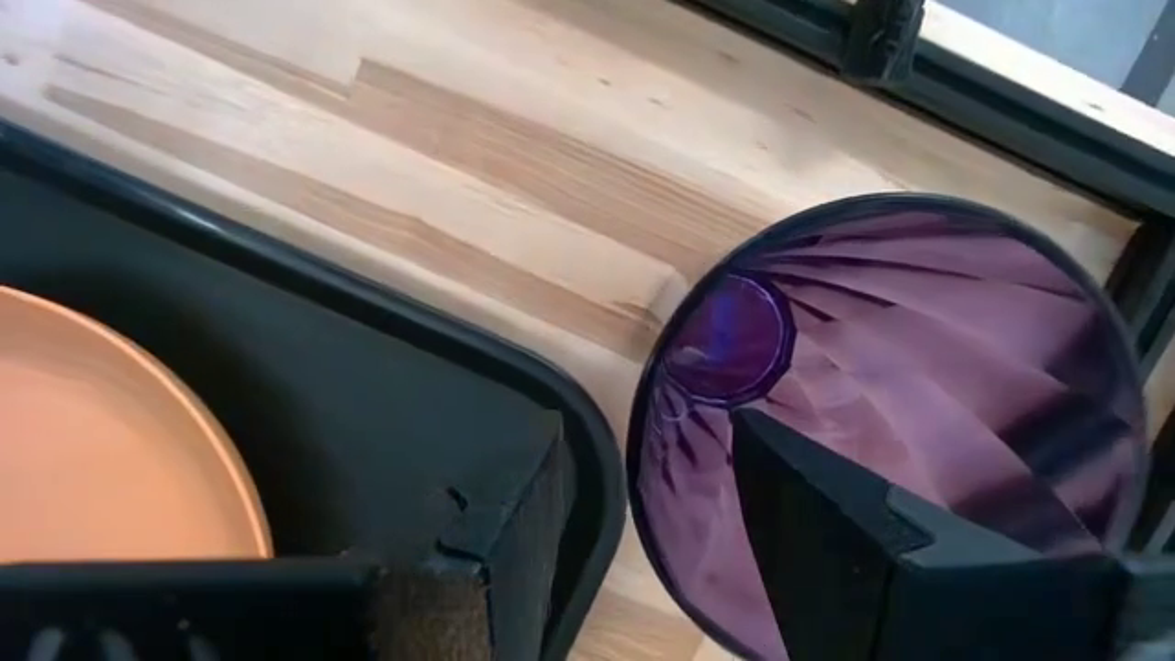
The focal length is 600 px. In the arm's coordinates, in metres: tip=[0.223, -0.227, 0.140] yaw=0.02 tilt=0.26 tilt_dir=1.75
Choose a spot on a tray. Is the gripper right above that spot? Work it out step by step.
Tray: pixel (344, 377)
Spot straight below the gripper: (638, 339)
Gap right in the picture ≈ -0.128 m
Gap up in the picture ≈ -0.016 m
Picture right, in the arm's axes = (cos(yaw), sin(yaw)) = (cos(0.02), sin(0.02)) = (1.000, 0.020)
Picture up, in the arm's axes = (-sin(yaw), cos(yaw)) = (-0.020, 1.000)
Move = gap right × picture right + gap up × picture up = -0.128 × (1.000, 0.020) + (-0.016) × (-0.020, 1.000) = (-0.128, -0.019) m
New position = tip + move = (0.223, -0.227) + (-0.128, -0.019) = (0.095, -0.246) m
Length of the move = √((-0.128)² + (-0.019)²) = 0.129 m
Lined up (within 0.02 m)? 0.129 ≥ 0.02, so no
